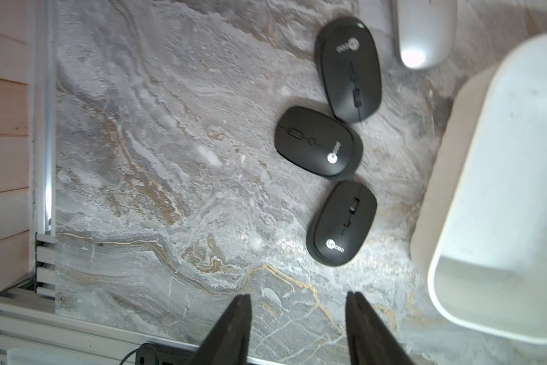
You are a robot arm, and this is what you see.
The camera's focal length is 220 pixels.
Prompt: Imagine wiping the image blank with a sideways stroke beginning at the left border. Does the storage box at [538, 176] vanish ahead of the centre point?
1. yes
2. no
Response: 2

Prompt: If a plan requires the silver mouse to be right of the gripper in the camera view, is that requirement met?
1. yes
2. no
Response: 1

